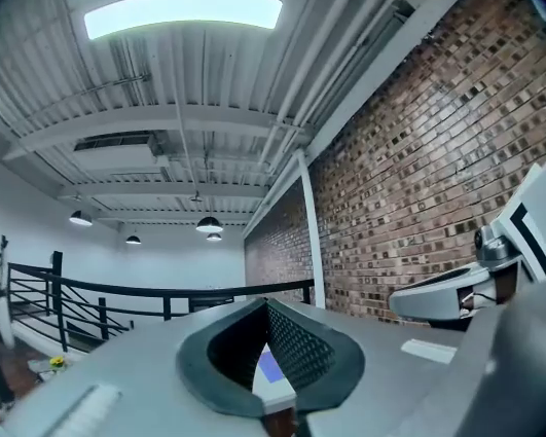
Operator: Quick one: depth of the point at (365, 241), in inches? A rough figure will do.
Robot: ~44 in.
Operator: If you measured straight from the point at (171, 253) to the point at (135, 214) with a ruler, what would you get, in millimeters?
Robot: ~1688 mm.
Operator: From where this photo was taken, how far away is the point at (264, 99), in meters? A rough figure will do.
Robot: ~1.58 m.
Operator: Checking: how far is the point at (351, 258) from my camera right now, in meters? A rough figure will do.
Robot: ~1.24 m.
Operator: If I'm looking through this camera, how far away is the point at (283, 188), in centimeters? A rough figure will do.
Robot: ~270 cm.
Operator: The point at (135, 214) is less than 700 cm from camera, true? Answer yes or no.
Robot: Yes.
